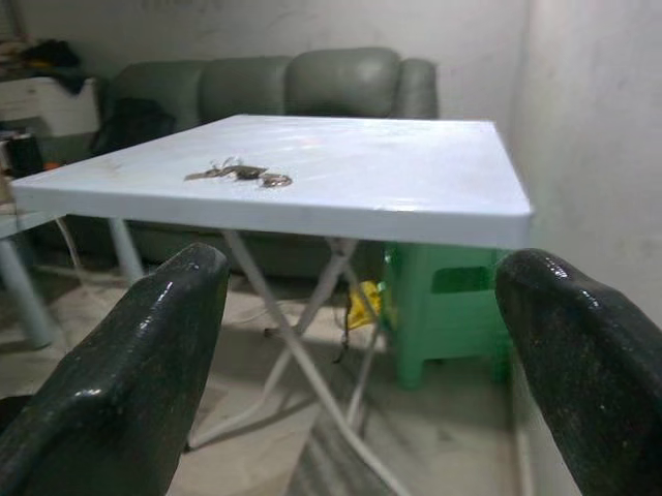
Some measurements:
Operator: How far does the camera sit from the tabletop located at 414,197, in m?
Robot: Around 0.523 meters.
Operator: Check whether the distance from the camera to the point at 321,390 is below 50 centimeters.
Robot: Nope.
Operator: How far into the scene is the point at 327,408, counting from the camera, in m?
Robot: The depth is 0.872 meters.
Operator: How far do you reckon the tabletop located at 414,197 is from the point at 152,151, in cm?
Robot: That's roughly 58.6 centimeters.
